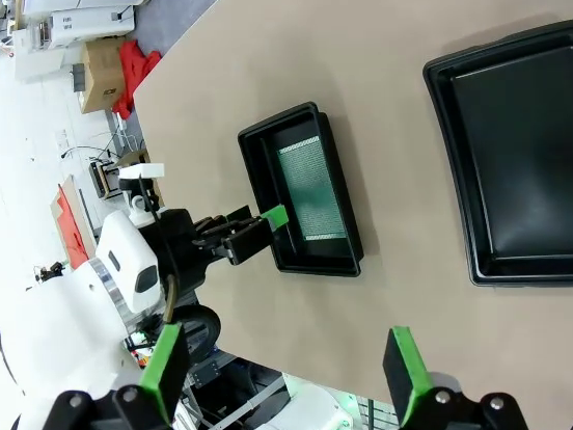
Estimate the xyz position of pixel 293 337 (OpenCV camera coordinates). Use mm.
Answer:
(11, 193, 566)

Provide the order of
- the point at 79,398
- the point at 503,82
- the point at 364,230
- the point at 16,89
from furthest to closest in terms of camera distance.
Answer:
the point at 16,89 → the point at 364,230 → the point at 503,82 → the point at 79,398

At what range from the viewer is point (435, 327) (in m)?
0.368

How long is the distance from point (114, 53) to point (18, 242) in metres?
1.692

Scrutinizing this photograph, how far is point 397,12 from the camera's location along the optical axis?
0.294 m

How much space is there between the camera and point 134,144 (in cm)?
280.0

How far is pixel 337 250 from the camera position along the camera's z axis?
43.8 centimetres

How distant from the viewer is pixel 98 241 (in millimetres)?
1408

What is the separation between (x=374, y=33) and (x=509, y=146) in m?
0.162

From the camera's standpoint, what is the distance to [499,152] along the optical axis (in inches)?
10.61

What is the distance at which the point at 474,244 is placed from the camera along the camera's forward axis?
0.934 ft

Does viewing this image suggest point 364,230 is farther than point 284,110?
No

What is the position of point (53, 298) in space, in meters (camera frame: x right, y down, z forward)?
(-0.215, 0.075, 0.289)

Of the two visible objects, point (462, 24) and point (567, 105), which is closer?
point (567, 105)

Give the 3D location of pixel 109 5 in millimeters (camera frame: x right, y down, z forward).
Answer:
(-1173, -1416, 2015)

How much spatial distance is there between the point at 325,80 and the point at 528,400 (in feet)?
1.335

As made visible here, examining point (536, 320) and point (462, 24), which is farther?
point (536, 320)

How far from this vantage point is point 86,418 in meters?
0.082

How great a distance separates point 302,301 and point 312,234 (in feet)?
0.386

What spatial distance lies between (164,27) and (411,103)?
2229 millimetres

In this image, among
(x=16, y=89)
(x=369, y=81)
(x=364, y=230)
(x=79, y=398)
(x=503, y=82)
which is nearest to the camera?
(x=79, y=398)

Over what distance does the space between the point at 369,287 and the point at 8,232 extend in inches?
121.79

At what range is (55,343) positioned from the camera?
0.271m
